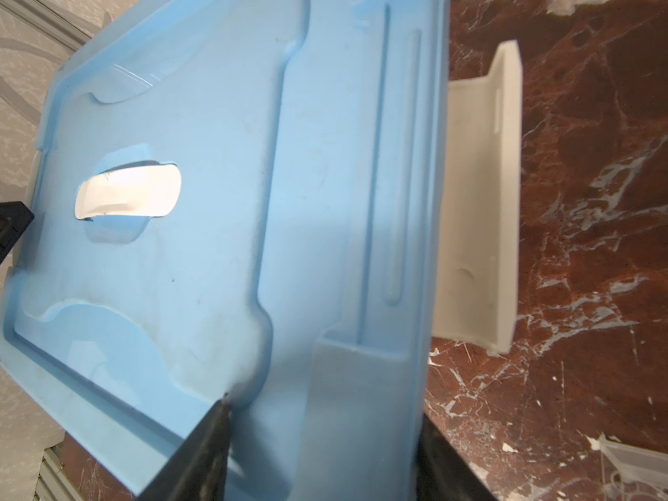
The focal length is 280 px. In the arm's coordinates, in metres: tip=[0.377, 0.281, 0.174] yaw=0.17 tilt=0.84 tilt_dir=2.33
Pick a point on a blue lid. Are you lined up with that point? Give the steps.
Blue lid: at (262, 296)
Where the gripper would land if it went straight down: (308, 413)
Gap right in the image ≈ -0.011 m
Gap up in the image ≈ 0.036 m
Image right, in the arm's axes = (cos(yaw), sin(yaw)) = (cos(0.17), sin(0.17)) = (0.986, 0.169)
Image up, in the arm's axes = (-sin(yaw), cos(yaw)) = (-0.169, 0.986)
Move = gap right × image right + gap up × image up = -0.011 × (0.986, 0.169) + 0.036 × (-0.169, 0.986) = (-0.017, 0.034) m
Goal = tip + move = (0.377, 0.281) + (-0.017, 0.034) = (0.360, 0.315) m
Distance to move = √((-0.017)² + 0.034²) = 0.038 m
Lined up (within 0.02 m)? 0.038 ≥ 0.02, so no
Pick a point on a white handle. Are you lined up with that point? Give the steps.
White handle: at (134, 190)
Where the gripper would land if it went straight down: (308, 413)
Gap right in the image ≈ -0.096 m
Gap up in the image ≈ 0.091 m
Image right, in the arm's axes = (cos(yaw), sin(yaw)) = (cos(0.17), sin(0.17)) = (0.986, 0.169)
Image up, in the arm's axes = (-sin(yaw), cos(yaw)) = (-0.169, 0.986)
Move = gap right × image right + gap up × image up = -0.096 × (0.986, 0.169) + 0.091 × (-0.169, 0.986) = (-0.110, 0.074) m
Goal = tip + move = (0.377, 0.281) + (-0.110, 0.074) = (0.267, 0.355) m
Distance to move = √((-0.110)² + 0.074²) = 0.133 m
Lined up (within 0.02 m)? 0.133 ≥ 0.02, so no
